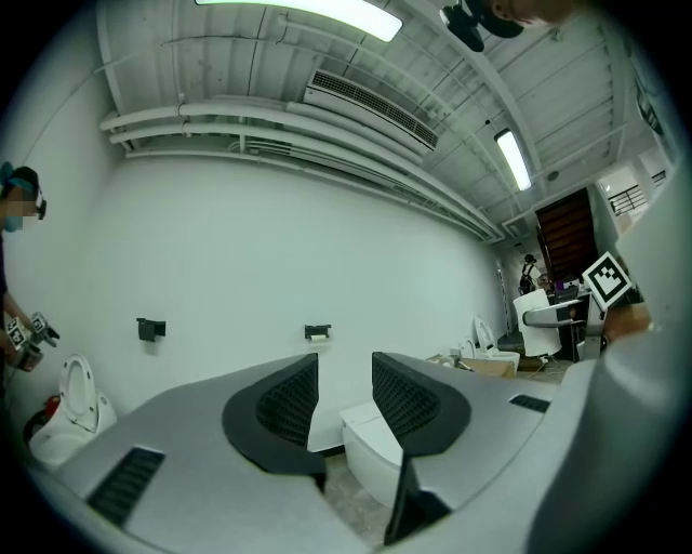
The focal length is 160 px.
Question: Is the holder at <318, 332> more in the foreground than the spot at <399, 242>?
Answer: yes

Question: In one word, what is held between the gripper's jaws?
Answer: Nothing

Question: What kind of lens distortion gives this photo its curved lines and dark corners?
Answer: Fisheye distortion

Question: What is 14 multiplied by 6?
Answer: 84

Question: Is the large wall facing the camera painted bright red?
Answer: No, it's pale

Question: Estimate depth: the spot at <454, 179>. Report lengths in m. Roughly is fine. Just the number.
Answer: 2.0

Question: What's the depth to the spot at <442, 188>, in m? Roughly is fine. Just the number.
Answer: 1.7

